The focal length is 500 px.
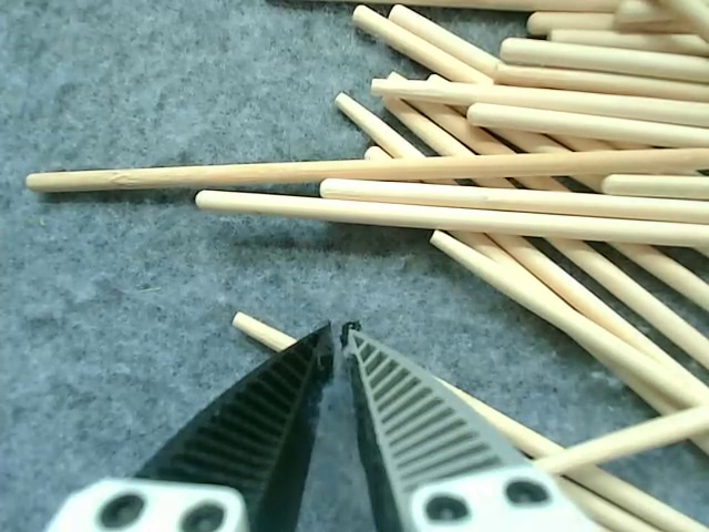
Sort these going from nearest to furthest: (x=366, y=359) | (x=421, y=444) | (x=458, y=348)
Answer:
(x=421, y=444), (x=366, y=359), (x=458, y=348)

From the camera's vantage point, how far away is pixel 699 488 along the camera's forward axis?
12.4 centimetres

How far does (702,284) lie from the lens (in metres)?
0.12

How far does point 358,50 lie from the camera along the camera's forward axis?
5.55 inches

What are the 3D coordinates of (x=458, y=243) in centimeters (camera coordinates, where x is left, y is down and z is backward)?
(-2.6, -0.6, -12.5)

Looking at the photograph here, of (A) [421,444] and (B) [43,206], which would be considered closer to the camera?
(A) [421,444]

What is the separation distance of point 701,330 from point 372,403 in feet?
0.30

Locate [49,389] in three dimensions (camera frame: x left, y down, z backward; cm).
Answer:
(8.6, 3.5, -14.2)

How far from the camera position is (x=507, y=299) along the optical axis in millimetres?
132

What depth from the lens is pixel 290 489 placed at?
8.9 cm

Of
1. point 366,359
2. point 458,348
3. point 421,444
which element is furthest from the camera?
point 458,348

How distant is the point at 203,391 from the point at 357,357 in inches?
2.01

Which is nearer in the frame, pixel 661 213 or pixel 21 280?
pixel 661 213

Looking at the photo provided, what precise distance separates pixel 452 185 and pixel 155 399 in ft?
0.33

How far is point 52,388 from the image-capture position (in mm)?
142

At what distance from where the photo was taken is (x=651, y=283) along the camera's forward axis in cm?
13.0

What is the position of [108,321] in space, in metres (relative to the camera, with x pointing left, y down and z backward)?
(0.069, 0.016, -0.142)

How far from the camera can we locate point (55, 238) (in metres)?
0.14

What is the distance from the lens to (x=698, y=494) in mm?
124

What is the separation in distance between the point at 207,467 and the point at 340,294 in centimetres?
6.5

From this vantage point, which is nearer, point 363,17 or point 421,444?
point 421,444

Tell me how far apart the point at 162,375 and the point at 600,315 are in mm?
117

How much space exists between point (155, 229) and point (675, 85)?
0.14 meters
